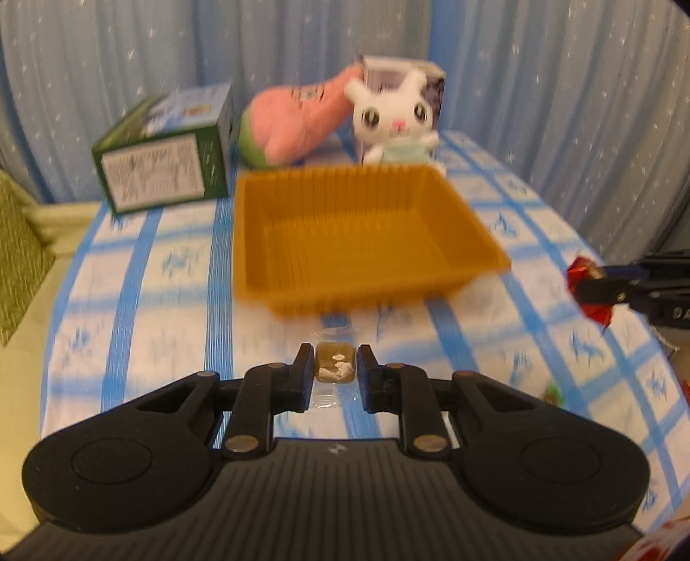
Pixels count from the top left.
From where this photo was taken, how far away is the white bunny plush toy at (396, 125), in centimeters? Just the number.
42.1
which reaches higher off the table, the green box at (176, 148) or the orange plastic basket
green box
